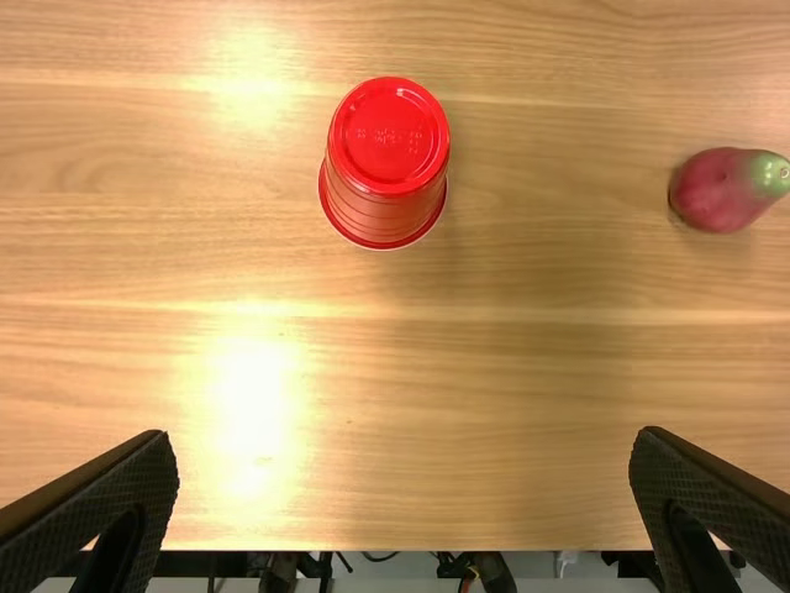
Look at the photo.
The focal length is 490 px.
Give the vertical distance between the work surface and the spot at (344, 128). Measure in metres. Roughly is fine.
Around 0.11 metres
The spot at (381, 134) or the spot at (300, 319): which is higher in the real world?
The spot at (381, 134)
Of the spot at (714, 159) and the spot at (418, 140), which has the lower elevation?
The spot at (714, 159)
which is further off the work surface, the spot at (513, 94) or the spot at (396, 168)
The spot at (396, 168)
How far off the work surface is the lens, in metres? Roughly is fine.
Around 0.36 metres
